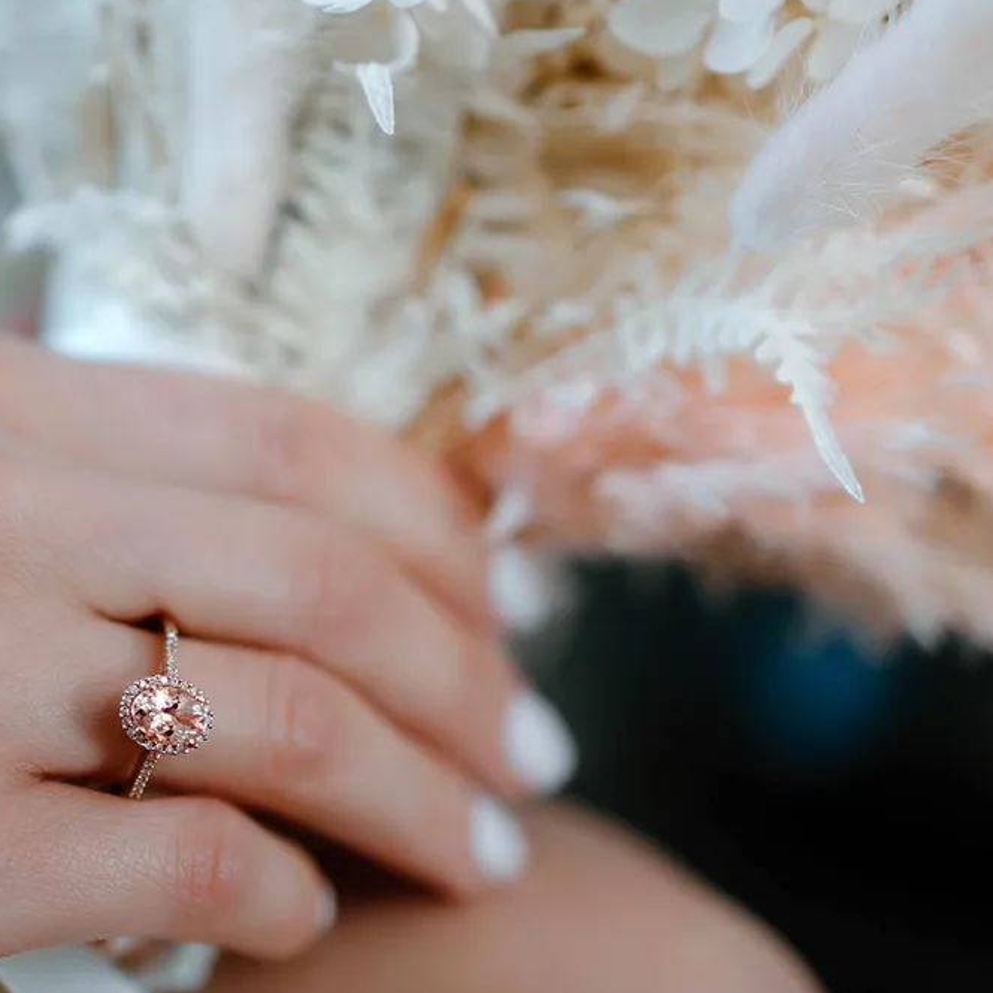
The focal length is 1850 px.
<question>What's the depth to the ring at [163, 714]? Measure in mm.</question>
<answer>185</answer>
